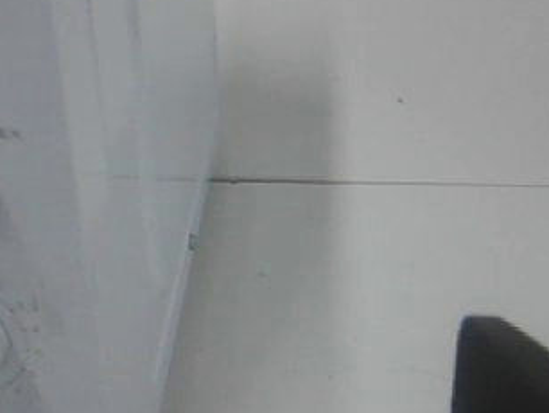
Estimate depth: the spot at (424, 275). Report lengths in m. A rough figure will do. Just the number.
0.48
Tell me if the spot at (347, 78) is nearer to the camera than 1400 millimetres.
yes
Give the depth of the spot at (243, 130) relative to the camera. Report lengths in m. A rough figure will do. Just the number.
0.59
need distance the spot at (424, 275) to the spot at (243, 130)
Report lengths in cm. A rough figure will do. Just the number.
17
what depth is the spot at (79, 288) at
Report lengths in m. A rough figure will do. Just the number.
0.26
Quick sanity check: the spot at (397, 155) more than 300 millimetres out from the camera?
yes
